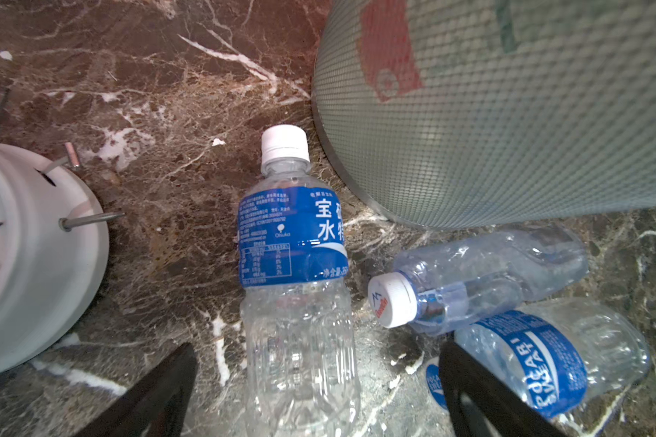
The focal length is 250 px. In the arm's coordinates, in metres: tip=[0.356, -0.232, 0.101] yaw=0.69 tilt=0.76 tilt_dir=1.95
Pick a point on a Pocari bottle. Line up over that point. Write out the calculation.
Pocari bottle: pixel (543, 359)
Spot straight below the gripper: (295, 339)
Gap right in the picture ≈ 0.156 m
Gap up in the picture ≈ -0.020 m
Picture right, in the arm's axes = (cos(yaw), sin(yaw)) = (cos(0.69), sin(0.69)) = (0.771, 0.637)
Picture up, in the arm's axes = (-sin(yaw), cos(yaw)) = (-0.637, 0.771)
Move = gap right × picture right + gap up × picture up = 0.156 × (0.771, 0.637) + (-0.020) × (-0.637, 0.771) = (0.133, 0.084) m
New position = tip + move = (0.356, -0.232) + (0.133, 0.084) = (0.489, -0.148) m
Length of the move = √(0.133² + 0.084²) = 0.157 m
Lined up already (within 0.02 m)? 0.157 ≥ 0.02, so no
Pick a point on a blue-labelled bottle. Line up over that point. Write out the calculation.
Blue-labelled bottle: pixel (294, 245)
Spot straight below the gripper: (295, 339)
Gap right in the picture ≈ -0.004 m
Gap up in the picture ≈ 0.042 m
Picture right, in the arm's axes = (cos(yaw), sin(yaw)) = (cos(0.69), sin(0.69)) = (0.771, 0.637)
Picture up, in the arm's axes = (-sin(yaw), cos(yaw)) = (-0.637, 0.771)
Move = gap right × picture right + gap up × picture up = -0.004 × (0.771, 0.637) + 0.042 × (-0.637, 0.771) = (-0.030, 0.030) m
New position = tip + move = (0.356, -0.232) + (-0.030, 0.030) = (0.326, -0.202) m
Length of the move = √((-0.030)² + 0.030²) = 0.042 m
Lined up already (within 0.02 m)? 0.042 ≥ 0.02, so no
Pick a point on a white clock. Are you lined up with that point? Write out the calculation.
White clock: pixel (26, 260)
Spot straight below the gripper: (295, 339)
Gap right in the picture ≈ -0.114 m
Gap up in the picture ≈ 0.035 m
Picture right, in the arm's axes = (cos(yaw), sin(yaw)) = (cos(0.69), sin(0.69)) = (0.771, 0.637)
Picture up, in the arm's axes = (-sin(yaw), cos(yaw)) = (-0.637, 0.771)
Move = gap right × picture right + gap up × picture up = -0.114 × (0.771, 0.637) + 0.035 × (-0.637, 0.771) = (-0.110, -0.046) m
New position = tip + move = (0.356, -0.232) + (-0.110, -0.046) = (0.246, -0.278) m
Length of the move = √((-0.110)² + (-0.046)²) = 0.119 m
Lined up (within 0.02 m)? 0.119 ≥ 0.02, so no
